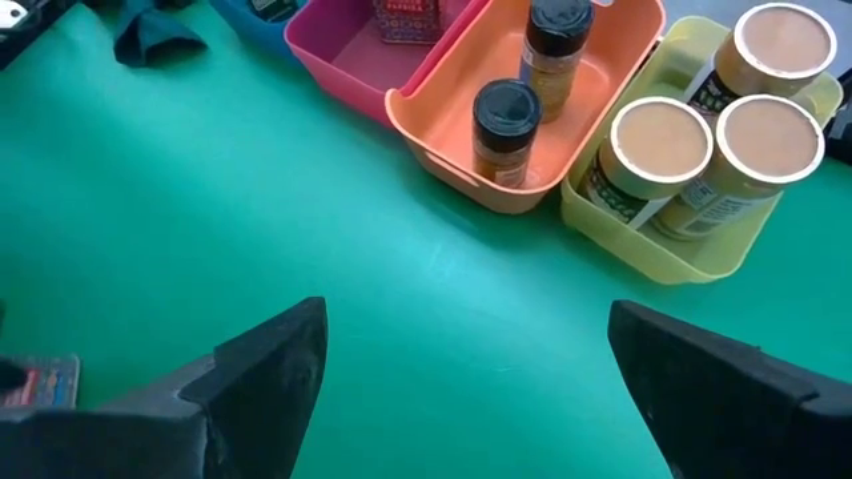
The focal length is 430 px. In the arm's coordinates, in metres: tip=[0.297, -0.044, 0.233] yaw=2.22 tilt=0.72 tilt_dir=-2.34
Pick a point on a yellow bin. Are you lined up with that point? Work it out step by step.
Yellow bin: at (666, 253)
Where the gripper would land if it went straight down: (486, 370)
Offset right in the image: about 0.121 m
Offset up in the image: about 0.070 m
Image right, in the arm's axes = (cos(yaw), sin(yaw)) = (cos(2.22), sin(2.22)) = (-0.605, 0.797)
Image up, in the arm's axes = (-sin(yaw), cos(yaw)) = (-0.797, -0.605)
Move = offset right * image right + offset up * image up = 0.121 * (-0.605, 0.797) + 0.070 * (-0.797, -0.605) = (-0.129, 0.054) m
Goal = tip + move = (0.297, -0.044) + (-0.129, 0.054) = (0.168, 0.010) m
Length of the move = sqrt((-0.129)^2 + 0.054^2) = 0.140 m
Lined up (within 0.02 m)? 0.140 >= 0.02, so no
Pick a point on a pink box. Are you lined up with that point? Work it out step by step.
Pink box: at (408, 20)
Where the gripper would land if it went straight down: (486, 370)
Offset right in the image: about -0.059 m
Offset up in the image: about 0.310 m
Image right, in the arm's axes = (cos(yaw), sin(yaw)) = (cos(2.22), sin(2.22)) = (-0.605, 0.797)
Image up, in the arm's axes = (-sin(yaw), cos(yaw)) = (-0.797, -0.605)
Move = offset right * image right + offset up * image up = -0.059 * (-0.605, 0.797) + 0.310 * (-0.797, -0.605) = (-0.211, -0.235) m
Goal = tip + move = (0.297, -0.044) + (-0.211, -0.235) = (0.086, -0.279) m
Length of the move = sqrt((-0.211)^2 + (-0.235)^2) = 0.316 m
Lined up (within 0.02 m)? 0.316 >= 0.02, so no
